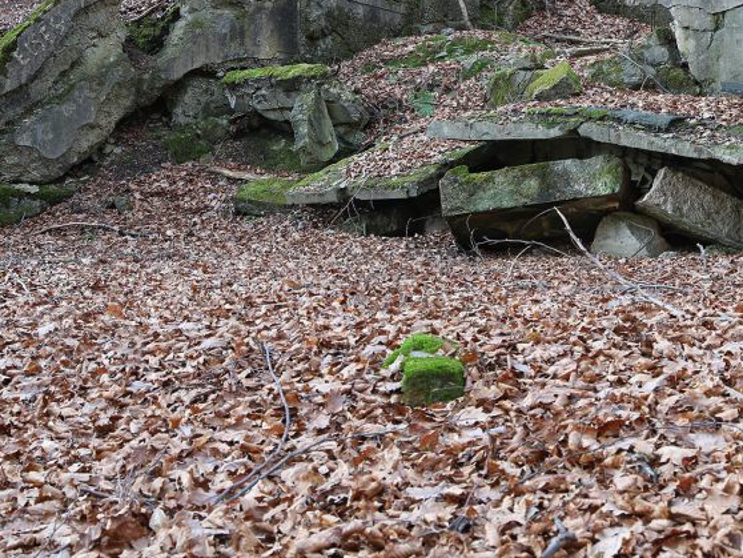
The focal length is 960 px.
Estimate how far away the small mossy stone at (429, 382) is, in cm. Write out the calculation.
Edge pixels: (401, 379), (466, 379)
Real size ≈ 34.6 cm
Size in pixels = 466 - 401 = 65 px
Depth = focal length * real size / size in pixels = 960 * 34.6 / 65 = 511.0 cm
